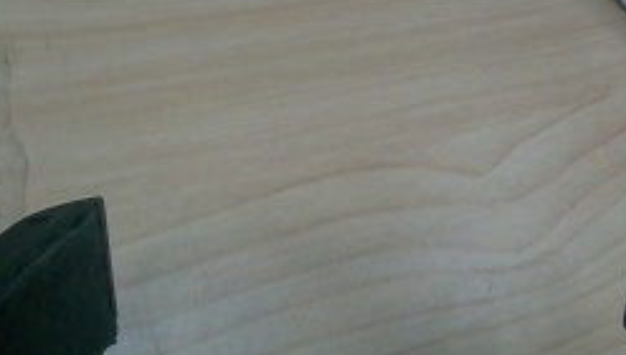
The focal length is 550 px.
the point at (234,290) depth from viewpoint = 13.1 centimeters
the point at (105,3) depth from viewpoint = 19.0 centimeters
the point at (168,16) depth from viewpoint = 18.9 centimeters
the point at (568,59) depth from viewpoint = 18.8 centimeters
